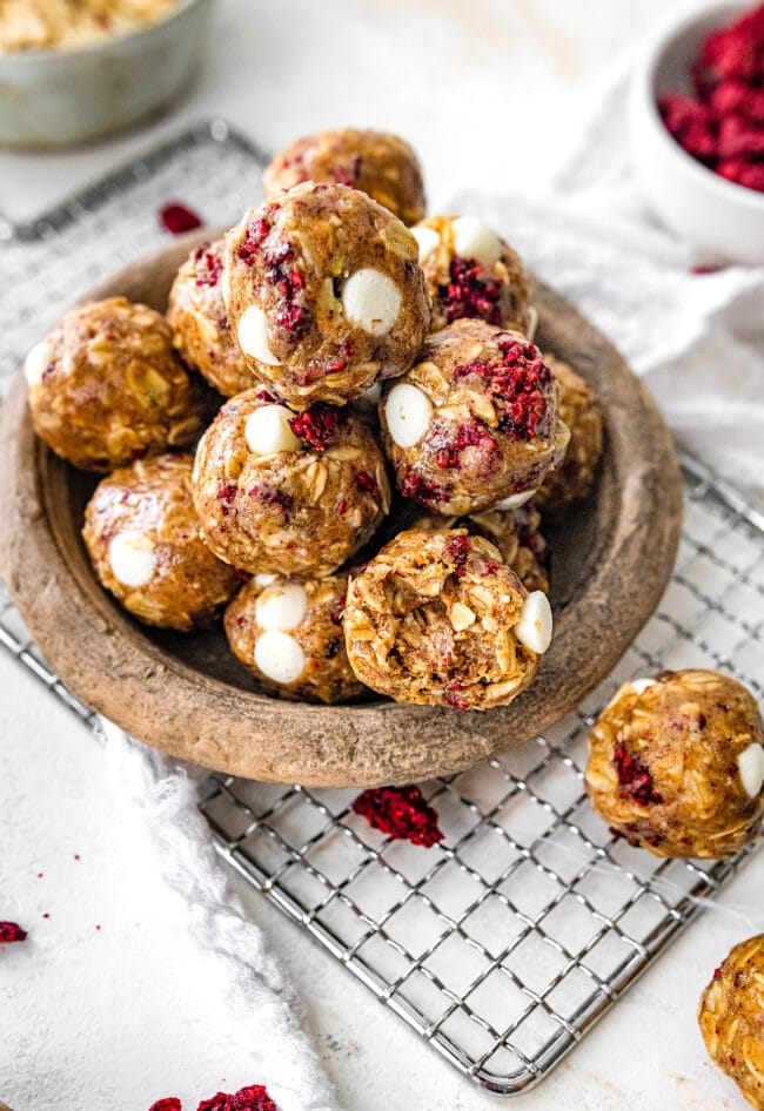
the white chocolate chip at (x=372, y=301) distance to camera	31.3cm.
the energy ball at (x=324, y=293) distance from lens	31.1cm.
depth reading for the raspberry crumb on surface at (x=400, y=814)	36.2cm.
